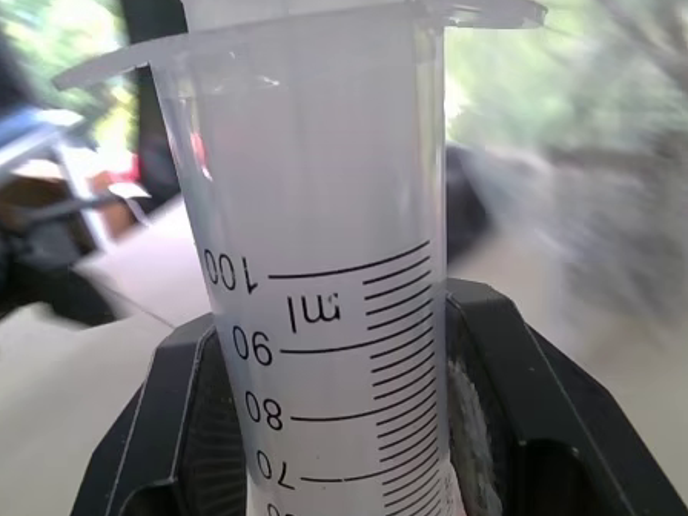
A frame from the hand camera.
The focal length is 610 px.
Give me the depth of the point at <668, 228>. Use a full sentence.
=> Looking through the camera, the point at <668, 228> is about 35.3 centimeters away.
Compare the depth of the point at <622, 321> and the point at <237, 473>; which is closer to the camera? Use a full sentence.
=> Measured from the camera, the closer of the point at <622, 321> and the point at <237, 473> is the point at <237, 473>.
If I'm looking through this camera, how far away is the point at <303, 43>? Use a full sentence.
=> In this image, the depth of the point at <303, 43> is roughly 6.7 centimeters.
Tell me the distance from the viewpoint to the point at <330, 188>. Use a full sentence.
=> The distance from the camera to the point at <330, 188> is 7.1 centimeters.
